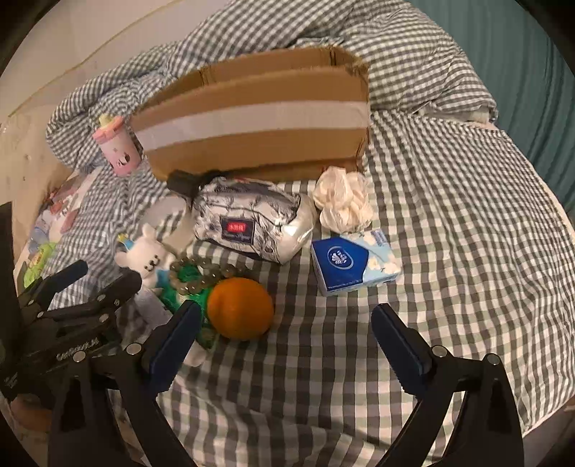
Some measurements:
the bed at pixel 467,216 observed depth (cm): 21.3
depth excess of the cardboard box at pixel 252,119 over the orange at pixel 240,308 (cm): 4.8
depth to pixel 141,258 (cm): 18.2
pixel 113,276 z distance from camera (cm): 21.3
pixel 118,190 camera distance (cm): 34.9
